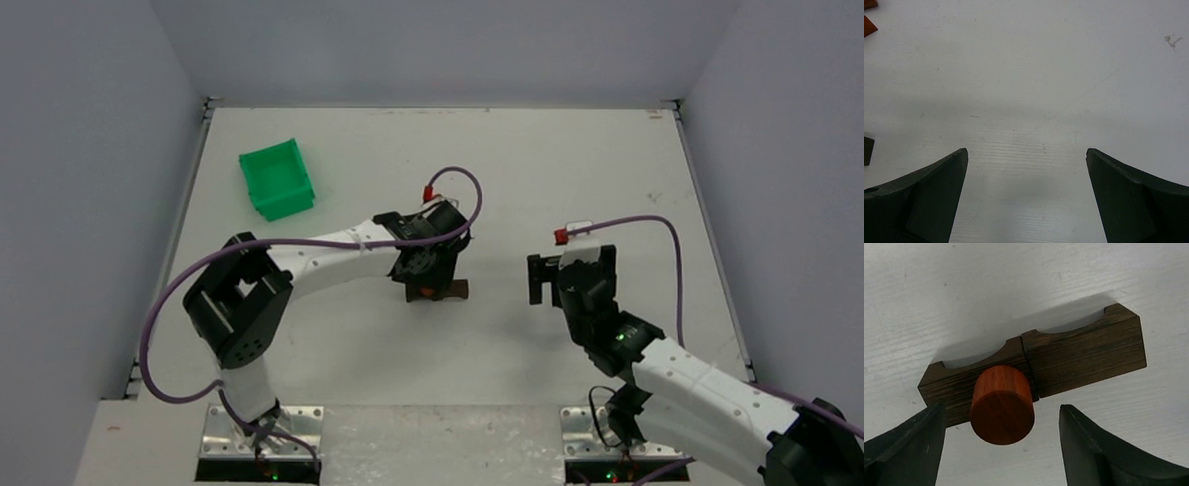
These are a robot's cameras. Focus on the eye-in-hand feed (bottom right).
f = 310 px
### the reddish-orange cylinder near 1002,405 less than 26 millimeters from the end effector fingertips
Yes

